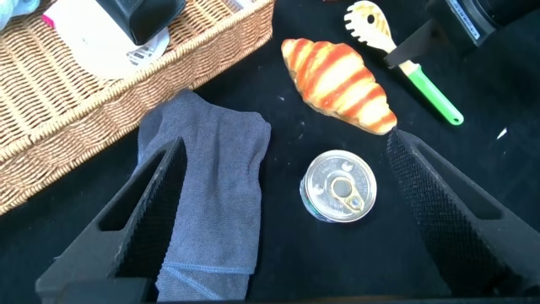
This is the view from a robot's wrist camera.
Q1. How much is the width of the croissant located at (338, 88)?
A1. That'd be about 72 mm.

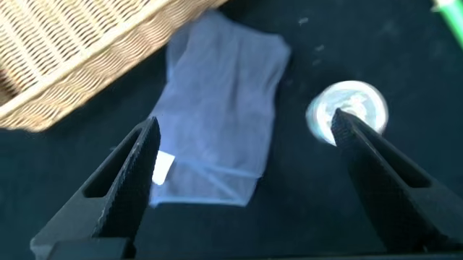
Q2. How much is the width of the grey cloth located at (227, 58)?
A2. That'd be about 126 mm.

